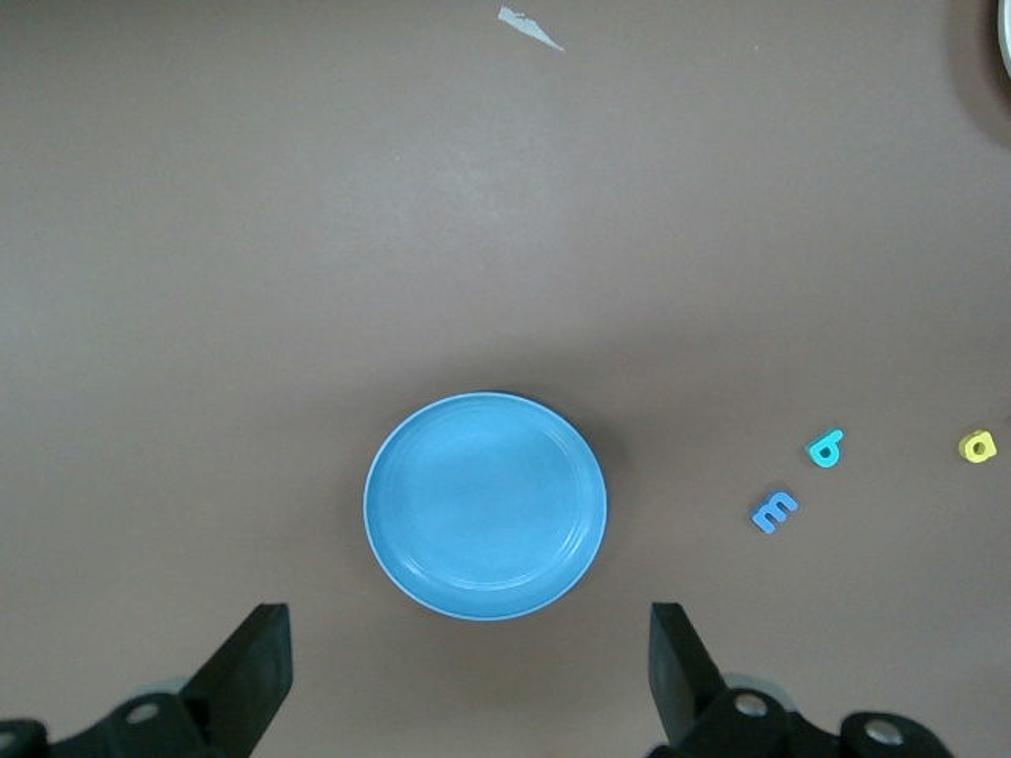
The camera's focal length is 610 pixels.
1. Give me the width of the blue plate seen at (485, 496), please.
19.6 cm
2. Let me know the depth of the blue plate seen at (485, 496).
51.6 cm
